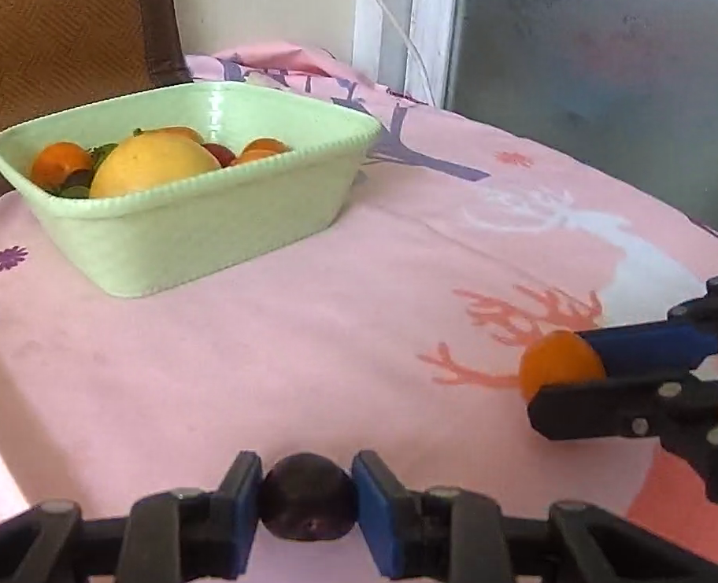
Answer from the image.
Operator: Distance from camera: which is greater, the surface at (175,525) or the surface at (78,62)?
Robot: surface at (78,62)
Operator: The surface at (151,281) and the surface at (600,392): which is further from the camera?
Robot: surface at (151,281)
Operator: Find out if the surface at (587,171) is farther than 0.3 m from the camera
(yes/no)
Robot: yes
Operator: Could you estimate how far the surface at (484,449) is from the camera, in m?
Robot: 0.187
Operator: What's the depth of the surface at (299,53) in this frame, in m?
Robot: 0.562
